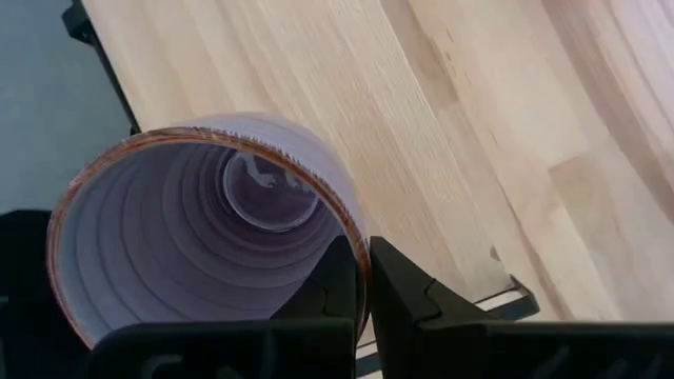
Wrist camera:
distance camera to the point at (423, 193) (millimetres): 229
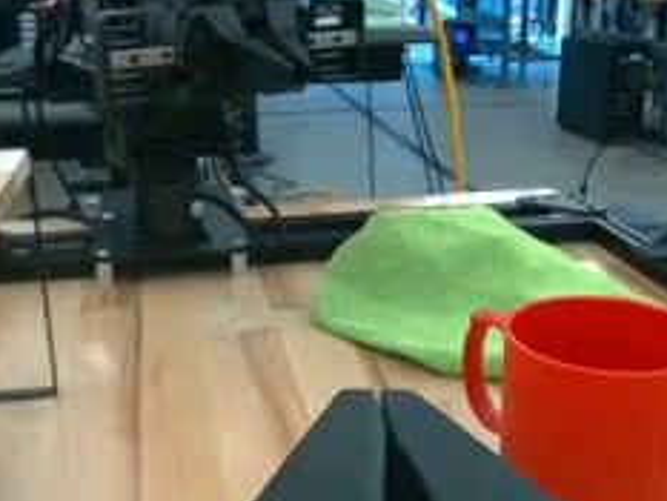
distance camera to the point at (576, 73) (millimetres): 4483
